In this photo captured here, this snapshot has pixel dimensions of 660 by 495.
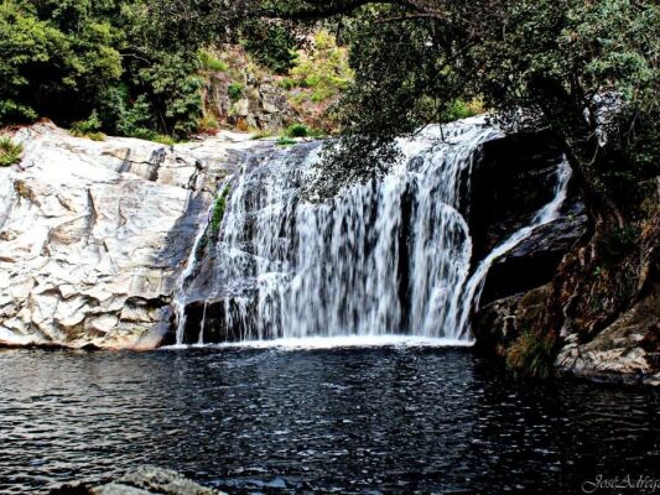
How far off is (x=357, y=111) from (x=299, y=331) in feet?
27.2

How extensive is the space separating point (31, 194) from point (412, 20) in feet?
54.1

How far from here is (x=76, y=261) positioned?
69.2 ft

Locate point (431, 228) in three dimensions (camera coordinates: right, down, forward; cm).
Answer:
(318, -60, 1906)

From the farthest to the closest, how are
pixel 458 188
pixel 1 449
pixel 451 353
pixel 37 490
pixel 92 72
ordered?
pixel 92 72, pixel 458 188, pixel 451 353, pixel 1 449, pixel 37 490

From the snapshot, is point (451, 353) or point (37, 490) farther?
point (451, 353)

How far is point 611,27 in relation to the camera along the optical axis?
7954 millimetres

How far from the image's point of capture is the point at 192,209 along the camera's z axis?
2316 cm

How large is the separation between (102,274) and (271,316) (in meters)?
6.33

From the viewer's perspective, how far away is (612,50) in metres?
8.00

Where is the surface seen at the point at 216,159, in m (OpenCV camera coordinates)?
(-4.83, -3.75, 25.33)

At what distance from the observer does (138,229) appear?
2210 cm

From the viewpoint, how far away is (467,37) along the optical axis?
11.0 metres

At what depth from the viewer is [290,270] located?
20432 mm

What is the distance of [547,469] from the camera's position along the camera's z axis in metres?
6.67

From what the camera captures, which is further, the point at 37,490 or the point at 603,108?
the point at 603,108

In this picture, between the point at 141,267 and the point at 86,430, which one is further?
the point at 141,267

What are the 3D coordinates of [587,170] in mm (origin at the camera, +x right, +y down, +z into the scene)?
(5030, -1514, 11983)

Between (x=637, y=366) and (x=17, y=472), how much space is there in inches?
374

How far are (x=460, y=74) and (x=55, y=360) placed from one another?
518 inches

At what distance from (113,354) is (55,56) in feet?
48.9

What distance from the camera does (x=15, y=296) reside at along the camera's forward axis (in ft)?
67.2

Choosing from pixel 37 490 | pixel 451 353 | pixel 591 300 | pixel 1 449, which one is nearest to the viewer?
pixel 37 490
